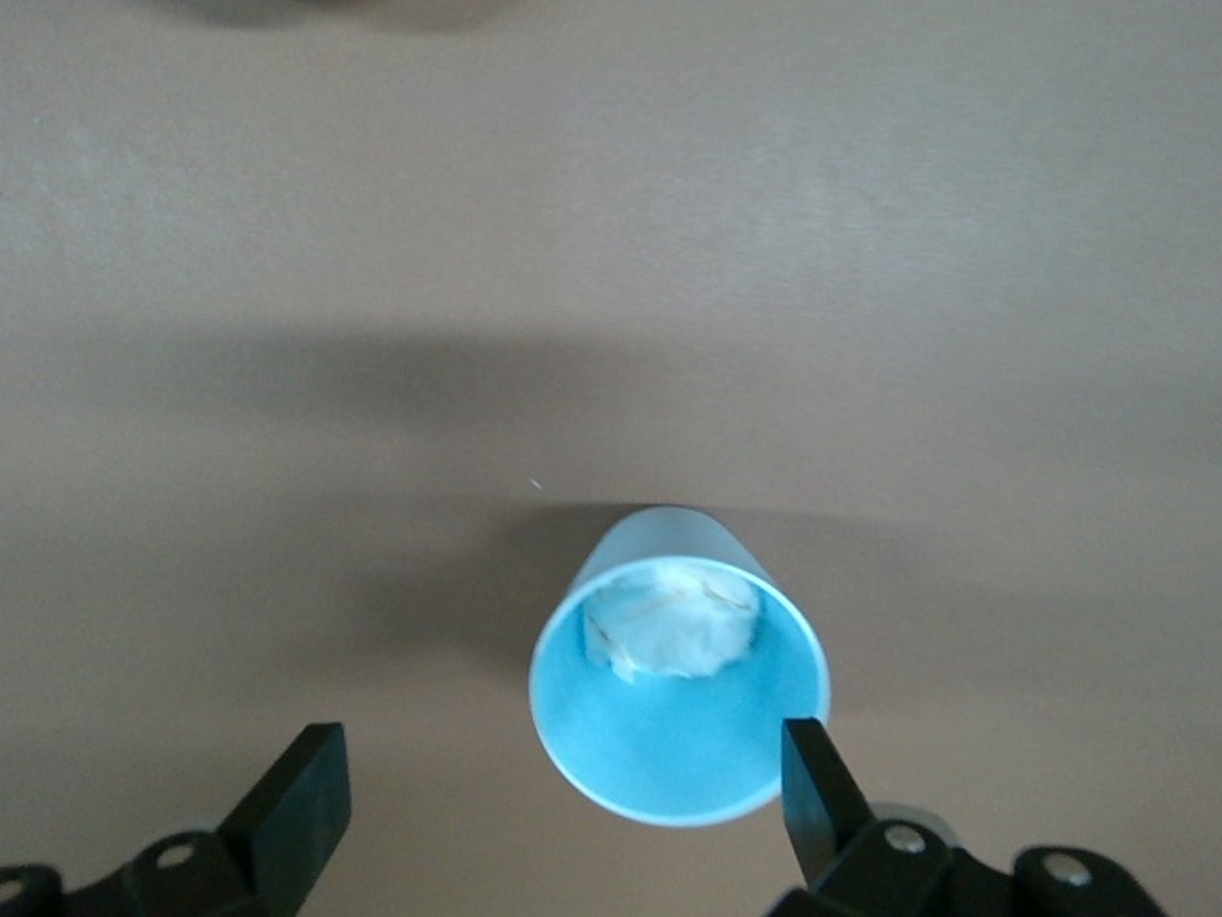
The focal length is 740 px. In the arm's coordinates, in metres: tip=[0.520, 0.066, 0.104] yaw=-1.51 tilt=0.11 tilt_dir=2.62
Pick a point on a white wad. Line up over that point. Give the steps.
White wad: at (671, 621)
Where the gripper would land: (596, 589)
Offset right in the picture ≈ 0.025 m
Offset up in the picture ≈ -0.011 m
Picture right, in the arm's axes = (cos(yaw), sin(yaw)) = (cos(-1.51), sin(-1.51)) = (0.061, -0.998)
Picture up, in the arm's axes = (-sin(yaw), cos(yaw)) = (0.998, 0.061)
Move = offset right × picture right + offset up × picture up = 0.025 × (0.061, -0.998) + (-0.011) × (0.998, 0.061) = (-0.009, -0.026) m
Goal = tip + move = (0.520, 0.066) + (-0.009, -0.026) = (0.511, 0.040) m
Distance to move = √((-0.009)² + (-0.026)²) = 0.028 m
Already lined up (within 0.02 m)? 0.028 ≥ 0.02, so no
